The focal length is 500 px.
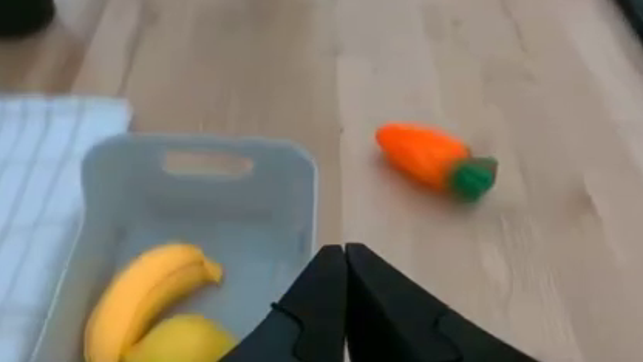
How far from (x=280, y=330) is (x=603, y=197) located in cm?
37.5

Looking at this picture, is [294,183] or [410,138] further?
[410,138]

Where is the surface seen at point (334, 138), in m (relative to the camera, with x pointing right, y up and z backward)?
(0.010, 0.034, -0.405)

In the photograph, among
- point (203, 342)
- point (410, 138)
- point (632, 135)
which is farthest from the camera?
point (632, 135)

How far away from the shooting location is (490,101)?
0.467m

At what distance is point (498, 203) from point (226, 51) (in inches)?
11.37

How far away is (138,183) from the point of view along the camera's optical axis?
31.7 cm

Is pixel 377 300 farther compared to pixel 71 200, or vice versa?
pixel 71 200

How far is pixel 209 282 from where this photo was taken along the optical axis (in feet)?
1.042

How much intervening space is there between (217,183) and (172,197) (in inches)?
1.38

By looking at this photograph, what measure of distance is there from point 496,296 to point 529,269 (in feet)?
0.105

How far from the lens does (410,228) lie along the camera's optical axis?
352mm

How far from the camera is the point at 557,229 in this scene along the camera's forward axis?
356 millimetres

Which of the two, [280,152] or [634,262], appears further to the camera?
[634,262]

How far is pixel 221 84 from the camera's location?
17.92 inches

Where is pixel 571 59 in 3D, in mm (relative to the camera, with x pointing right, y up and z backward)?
(248, 121, -509)

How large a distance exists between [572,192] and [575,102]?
133 mm

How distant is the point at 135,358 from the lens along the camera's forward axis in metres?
0.258

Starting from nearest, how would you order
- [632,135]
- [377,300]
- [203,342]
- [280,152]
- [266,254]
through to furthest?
[377,300], [203,342], [280,152], [266,254], [632,135]

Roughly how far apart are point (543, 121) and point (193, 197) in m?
0.314

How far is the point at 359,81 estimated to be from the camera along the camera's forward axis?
1.546ft

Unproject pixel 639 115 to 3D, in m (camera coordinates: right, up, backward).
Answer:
(0.288, 0.060, -0.467)

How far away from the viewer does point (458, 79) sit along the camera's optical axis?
483mm
